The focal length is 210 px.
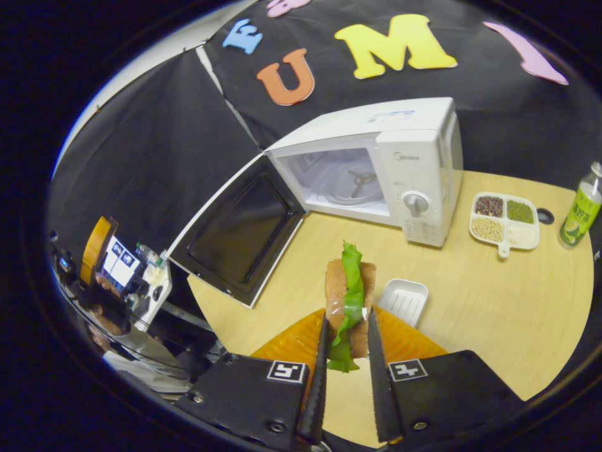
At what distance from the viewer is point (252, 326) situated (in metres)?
0.393

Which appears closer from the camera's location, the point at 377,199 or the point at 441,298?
the point at 441,298

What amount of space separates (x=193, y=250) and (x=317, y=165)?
1.424 ft

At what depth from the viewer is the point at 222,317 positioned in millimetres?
461

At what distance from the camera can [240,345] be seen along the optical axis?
36.7cm

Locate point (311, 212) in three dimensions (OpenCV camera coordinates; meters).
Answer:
(0.032, -0.045, 0.585)

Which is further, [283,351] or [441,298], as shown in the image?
[441,298]

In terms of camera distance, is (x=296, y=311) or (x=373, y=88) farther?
(x=373, y=88)

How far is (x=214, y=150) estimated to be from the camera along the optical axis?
97.4 centimetres

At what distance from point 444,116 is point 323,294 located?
0.411 m

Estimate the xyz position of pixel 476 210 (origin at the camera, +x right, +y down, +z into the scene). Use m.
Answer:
(0.351, -0.039, 0.285)

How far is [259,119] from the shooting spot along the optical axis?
85.2cm

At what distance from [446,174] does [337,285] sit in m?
0.217

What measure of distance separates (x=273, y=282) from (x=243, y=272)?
0.256 ft

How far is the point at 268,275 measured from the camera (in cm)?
47.9

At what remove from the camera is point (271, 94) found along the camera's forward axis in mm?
683

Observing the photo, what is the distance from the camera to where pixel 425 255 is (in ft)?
1.006

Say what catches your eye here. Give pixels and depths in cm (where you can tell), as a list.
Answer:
- green bottle (580, 206)
- empty white tray (405, 301): 25.2 cm
- sandwich (348, 294): 12.6 cm
- table (501, 313)
- microwave door (236, 230): 43.0 cm
